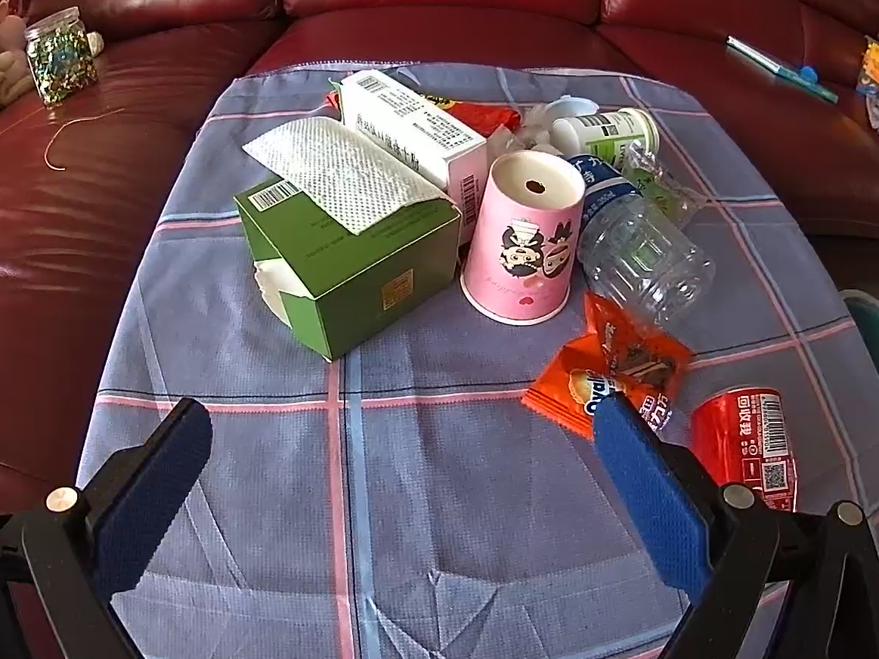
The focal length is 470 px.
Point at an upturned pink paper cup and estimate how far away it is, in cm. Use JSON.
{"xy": [523, 237], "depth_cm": 23.4}
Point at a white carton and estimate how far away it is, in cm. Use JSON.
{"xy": [417, 135], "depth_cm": 27.0}
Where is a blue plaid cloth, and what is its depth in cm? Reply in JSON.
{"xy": [425, 502], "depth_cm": 20.8}
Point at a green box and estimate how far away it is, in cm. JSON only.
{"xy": [349, 256], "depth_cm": 23.1}
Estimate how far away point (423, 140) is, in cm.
26.6
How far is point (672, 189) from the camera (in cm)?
31.9
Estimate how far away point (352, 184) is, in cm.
24.5
